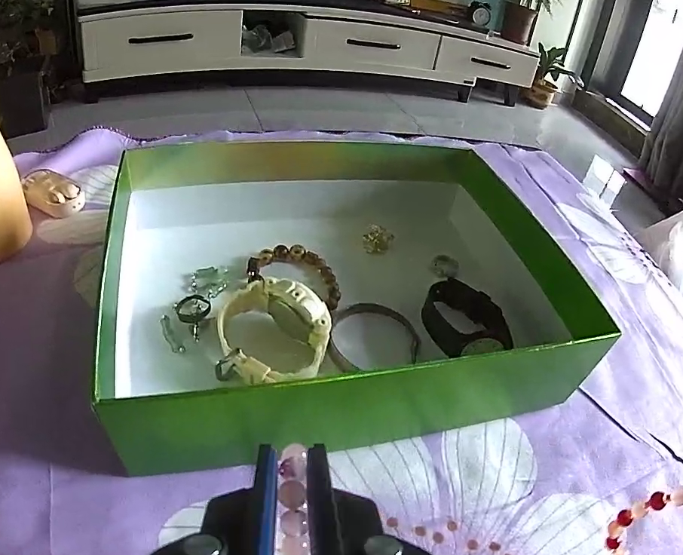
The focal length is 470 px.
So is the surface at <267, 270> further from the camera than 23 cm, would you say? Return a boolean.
True
